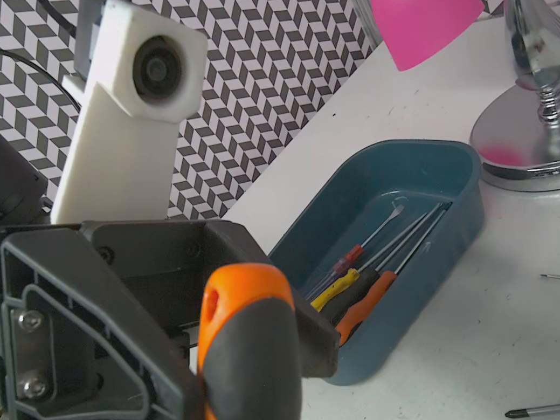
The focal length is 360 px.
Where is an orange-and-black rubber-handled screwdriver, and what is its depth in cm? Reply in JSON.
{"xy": [248, 355], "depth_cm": 7.2}
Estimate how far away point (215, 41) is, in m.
0.60
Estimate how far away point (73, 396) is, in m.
0.12
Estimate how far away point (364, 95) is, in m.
0.60
